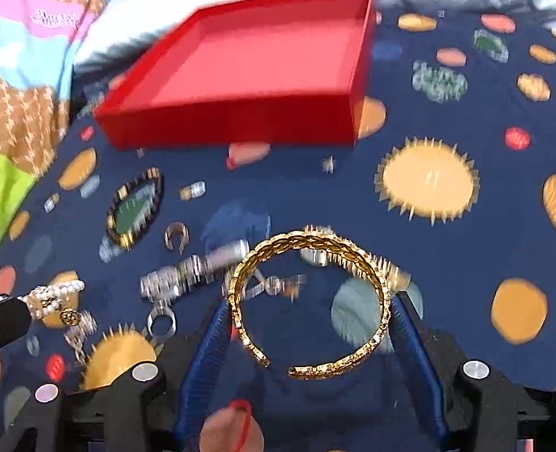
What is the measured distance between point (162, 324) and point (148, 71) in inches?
11.13

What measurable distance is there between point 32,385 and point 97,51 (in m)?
0.488

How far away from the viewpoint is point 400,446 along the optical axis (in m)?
0.137

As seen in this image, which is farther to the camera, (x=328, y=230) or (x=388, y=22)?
(x=388, y=22)

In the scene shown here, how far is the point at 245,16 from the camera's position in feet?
1.319

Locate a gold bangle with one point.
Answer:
(309, 306)

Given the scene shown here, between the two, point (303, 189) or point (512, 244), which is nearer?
point (512, 244)

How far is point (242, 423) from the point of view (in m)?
0.163

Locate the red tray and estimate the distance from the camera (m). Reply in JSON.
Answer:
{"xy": [252, 72], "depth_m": 0.350}

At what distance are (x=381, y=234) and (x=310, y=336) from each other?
74 mm

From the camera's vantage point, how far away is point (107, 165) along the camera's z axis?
12.71 inches

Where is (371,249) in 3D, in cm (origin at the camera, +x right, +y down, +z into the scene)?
(5.4, 1.4, 20.1)

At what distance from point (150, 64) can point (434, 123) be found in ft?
1.006

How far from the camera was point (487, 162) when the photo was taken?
0.214m

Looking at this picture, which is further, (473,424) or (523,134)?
(523,134)

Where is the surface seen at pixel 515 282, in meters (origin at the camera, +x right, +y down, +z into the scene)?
(0.132, 0.033, 0.164)

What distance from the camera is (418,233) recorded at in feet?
0.651

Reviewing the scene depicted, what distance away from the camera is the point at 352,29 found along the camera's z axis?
0.364 meters

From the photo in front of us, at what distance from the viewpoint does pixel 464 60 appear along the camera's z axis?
28.9 centimetres
